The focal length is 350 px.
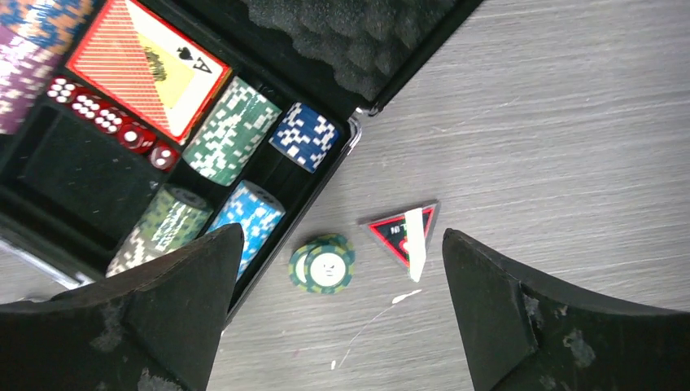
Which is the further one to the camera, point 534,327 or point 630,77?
point 630,77

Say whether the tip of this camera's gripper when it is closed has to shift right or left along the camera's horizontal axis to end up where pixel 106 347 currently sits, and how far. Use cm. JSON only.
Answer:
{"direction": "left", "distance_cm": 4.4}

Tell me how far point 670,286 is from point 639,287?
3.1 cm

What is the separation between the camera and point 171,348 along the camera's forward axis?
0.093 m

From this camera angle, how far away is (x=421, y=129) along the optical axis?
0.956 ft

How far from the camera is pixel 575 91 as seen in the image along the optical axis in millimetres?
296

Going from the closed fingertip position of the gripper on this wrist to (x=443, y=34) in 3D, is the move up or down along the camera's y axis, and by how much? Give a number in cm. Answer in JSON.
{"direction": "up", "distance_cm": 8.6}

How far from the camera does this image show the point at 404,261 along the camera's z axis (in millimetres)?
298

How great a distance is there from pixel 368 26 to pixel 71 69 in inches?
8.30

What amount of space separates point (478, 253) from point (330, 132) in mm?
156

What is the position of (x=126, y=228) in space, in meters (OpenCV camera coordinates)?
(-0.176, 0.025, 0.278)

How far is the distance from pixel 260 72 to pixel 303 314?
20.0 cm

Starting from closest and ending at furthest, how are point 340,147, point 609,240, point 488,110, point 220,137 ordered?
1. point 220,137
2. point 340,147
3. point 488,110
4. point 609,240

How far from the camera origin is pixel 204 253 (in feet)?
0.374

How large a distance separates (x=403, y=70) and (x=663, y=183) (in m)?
0.288

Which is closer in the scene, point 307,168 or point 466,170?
point 307,168

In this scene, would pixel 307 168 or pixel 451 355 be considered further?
pixel 451 355

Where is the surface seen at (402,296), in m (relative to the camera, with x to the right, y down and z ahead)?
(0.049, 0.087, 0.309)

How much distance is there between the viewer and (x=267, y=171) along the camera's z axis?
27.7 centimetres

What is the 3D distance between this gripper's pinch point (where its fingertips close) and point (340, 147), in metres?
0.122

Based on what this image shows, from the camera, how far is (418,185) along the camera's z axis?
297 mm

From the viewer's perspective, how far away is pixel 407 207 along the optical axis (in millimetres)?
299

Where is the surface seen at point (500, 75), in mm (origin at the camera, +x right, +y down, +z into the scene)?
(127, -100, 290)

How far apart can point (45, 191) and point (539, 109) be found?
0.405 meters

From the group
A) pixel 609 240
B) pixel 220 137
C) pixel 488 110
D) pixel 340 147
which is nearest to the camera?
pixel 220 137

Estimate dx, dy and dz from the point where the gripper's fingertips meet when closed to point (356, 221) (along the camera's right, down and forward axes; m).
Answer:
(0.011, 0.004, 0.148)

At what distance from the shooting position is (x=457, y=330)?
317 mm
